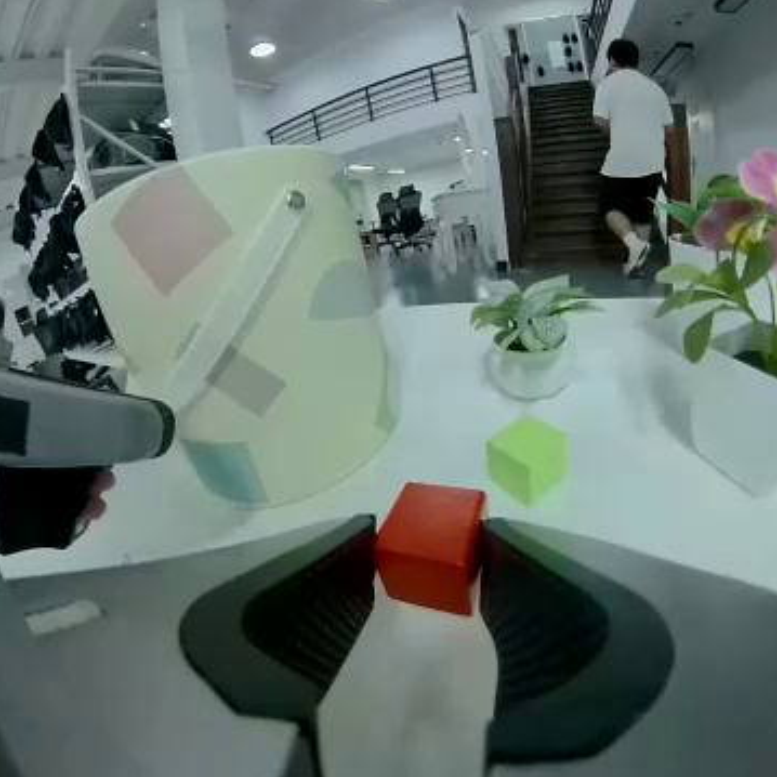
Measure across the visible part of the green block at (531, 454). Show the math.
Actual span ≈ 4.2 cm
Opposite edges: (498, 488), (557, 429)
Span in pixels = sqrt((557 - 498)^2 + (488 - 429)^2) = 83 px
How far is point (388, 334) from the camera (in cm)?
40.2
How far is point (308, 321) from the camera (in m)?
0.156
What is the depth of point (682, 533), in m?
0.117
